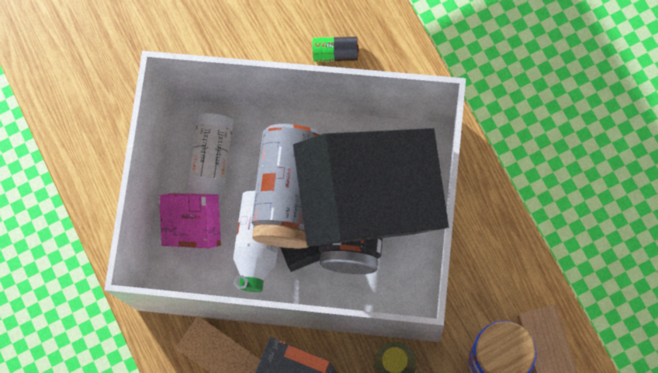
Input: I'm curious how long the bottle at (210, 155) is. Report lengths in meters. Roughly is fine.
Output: My estimate is 0.1 metres.
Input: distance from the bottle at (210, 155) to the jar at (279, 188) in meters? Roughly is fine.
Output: They're about 0.2 metres apart.
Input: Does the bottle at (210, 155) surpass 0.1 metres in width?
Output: No.
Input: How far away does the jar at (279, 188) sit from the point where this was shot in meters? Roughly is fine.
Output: The camera is 1.4 metres from the jar at (279, 188).
